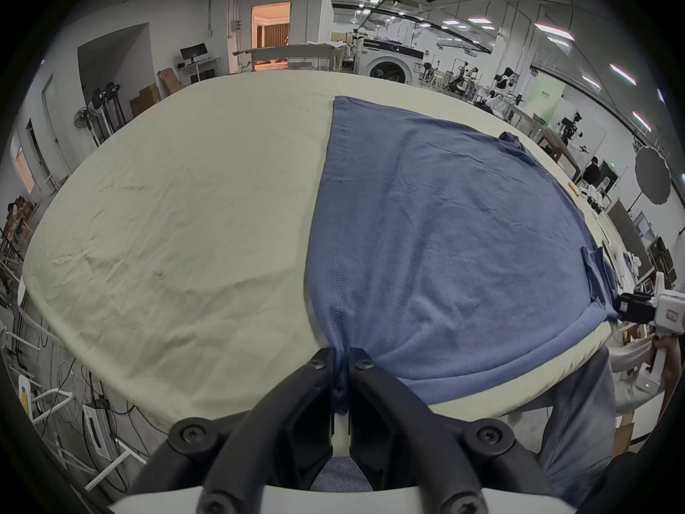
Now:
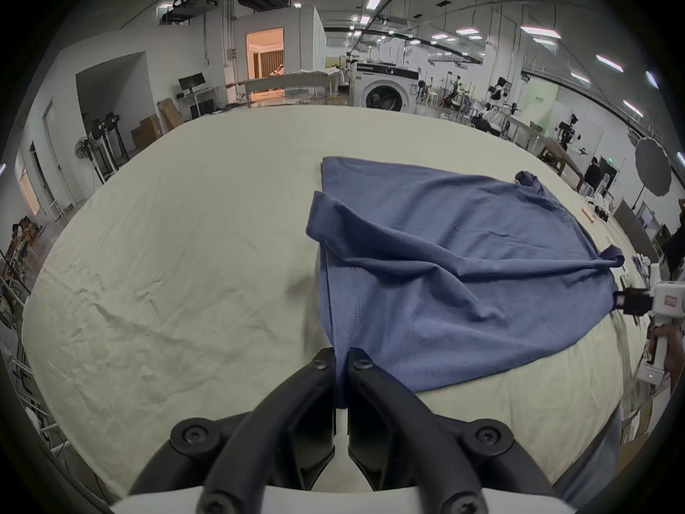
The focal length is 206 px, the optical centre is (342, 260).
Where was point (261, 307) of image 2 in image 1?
[288, 163]
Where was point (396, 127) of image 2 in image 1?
[397, 90]
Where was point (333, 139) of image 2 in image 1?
[341, 91]
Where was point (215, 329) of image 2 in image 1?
[248, 175]
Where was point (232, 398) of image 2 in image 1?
[257, 211]
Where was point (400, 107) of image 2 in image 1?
[403, 82]
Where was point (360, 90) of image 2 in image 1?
[365, 64]
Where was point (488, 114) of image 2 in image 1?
[492, 101]
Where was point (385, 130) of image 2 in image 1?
[385, 91]
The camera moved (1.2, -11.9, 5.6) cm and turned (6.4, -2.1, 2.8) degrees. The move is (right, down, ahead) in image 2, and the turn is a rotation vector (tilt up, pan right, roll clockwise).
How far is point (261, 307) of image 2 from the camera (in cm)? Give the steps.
Same point in image 1: (288, 163)
Lens distortion: too large to triangulate
Depth: about 16.0 cm
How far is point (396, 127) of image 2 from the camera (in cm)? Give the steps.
Same point in image 1: (397, 90)
Lens distortion: too large to triangulate
Depth: about 52.6 cm
